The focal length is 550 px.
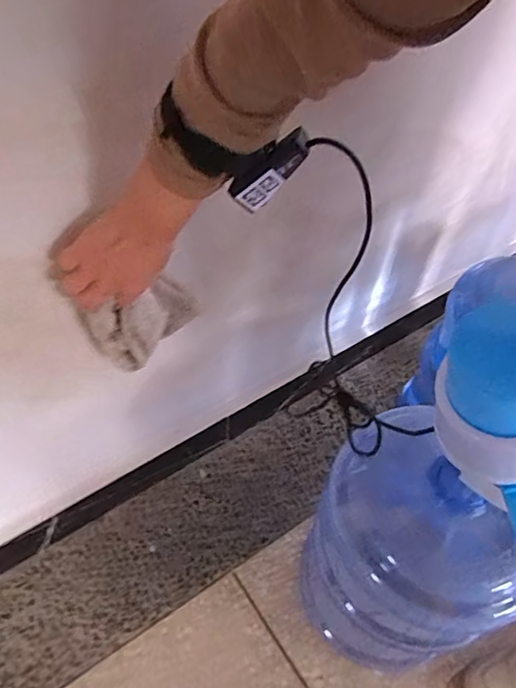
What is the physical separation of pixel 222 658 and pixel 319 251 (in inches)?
23.86

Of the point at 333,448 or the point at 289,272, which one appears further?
the point at 333,448

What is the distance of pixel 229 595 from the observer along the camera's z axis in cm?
84.9

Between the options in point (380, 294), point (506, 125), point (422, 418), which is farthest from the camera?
point (380, 294)

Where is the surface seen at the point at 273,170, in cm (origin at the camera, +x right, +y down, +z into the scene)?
(1.2, -13.0, 40.8)

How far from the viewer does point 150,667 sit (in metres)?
0.783

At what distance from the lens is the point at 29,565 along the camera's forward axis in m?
0.860

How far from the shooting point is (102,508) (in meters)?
0.905

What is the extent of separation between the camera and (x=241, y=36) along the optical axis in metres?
0.308

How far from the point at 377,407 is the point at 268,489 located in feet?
0.891

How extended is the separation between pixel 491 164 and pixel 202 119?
2.279ft

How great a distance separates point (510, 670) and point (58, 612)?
66.1cm

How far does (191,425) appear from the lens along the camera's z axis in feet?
2.908

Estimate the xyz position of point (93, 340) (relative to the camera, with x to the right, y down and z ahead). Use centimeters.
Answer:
(-16.9, -0.4, 56.4)

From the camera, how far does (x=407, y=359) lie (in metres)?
1.130

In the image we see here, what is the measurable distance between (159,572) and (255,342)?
39.5cm

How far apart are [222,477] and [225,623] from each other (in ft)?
0.764

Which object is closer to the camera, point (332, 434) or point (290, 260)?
point (290, 260)

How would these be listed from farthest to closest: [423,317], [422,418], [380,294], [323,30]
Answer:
[423,317], [380,294], [422,418], [323,30]

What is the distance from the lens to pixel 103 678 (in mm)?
770

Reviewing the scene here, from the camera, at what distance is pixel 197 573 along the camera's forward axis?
0.868 m

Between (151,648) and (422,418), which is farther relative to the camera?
(151,648)

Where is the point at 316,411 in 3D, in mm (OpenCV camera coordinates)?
(112, 129, 1044)
